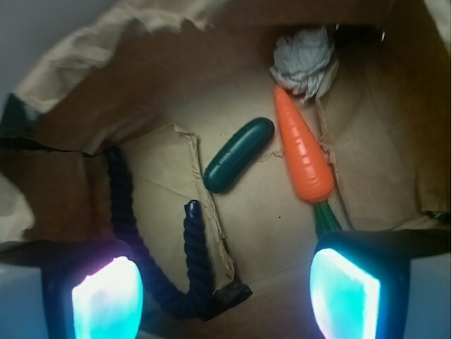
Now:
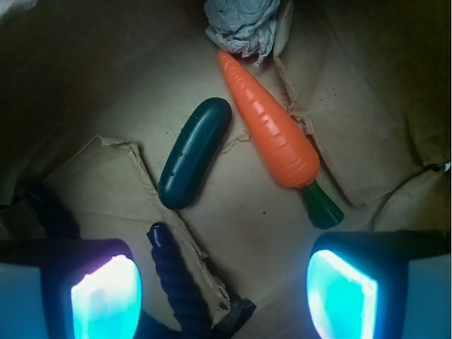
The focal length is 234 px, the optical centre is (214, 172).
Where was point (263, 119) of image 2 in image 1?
[296, 141]
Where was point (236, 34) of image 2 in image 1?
[292, 76]
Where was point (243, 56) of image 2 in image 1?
[293, 93]
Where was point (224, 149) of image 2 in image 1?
[260, 158]
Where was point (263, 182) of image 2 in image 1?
[285, 192]
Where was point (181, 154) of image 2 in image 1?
[229, 151]
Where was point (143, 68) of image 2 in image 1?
[217, 84]
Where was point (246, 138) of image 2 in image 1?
[280, 154]
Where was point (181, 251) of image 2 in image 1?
[206, 227]
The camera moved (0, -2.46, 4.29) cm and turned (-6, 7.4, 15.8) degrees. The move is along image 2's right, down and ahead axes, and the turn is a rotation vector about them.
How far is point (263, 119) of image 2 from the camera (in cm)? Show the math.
Match in image 1: (296, 141)
Lens distortion: small
Corrected for the turn = (296, 141) rotated by (6, -7.4, -15.8) degrees = (251, 100)
Parallax in y = 100 - 119 = -19 px
Pixels from centre = 100 - 172 = -72 px
Depth = (focal length · move down - pixels from centre · move ahead) / parallax = (234 · (-2.46) - (-72) · 4.29) / (-19) = (-575.64 - (-308.88)) / (-19) = -266.76 / (-19) = 14.0 cm
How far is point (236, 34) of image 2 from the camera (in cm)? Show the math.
Match in image 1: (292, 76)
Lens distortion: small
Corrected for the turn = (292, 76) rotated by (6, -7.4, -15.8) degrees = (230, 35)
Parallax in x = 230 - 236 = -6 px, too small to triangulate
Depth by eye ≈ 14.2 cm
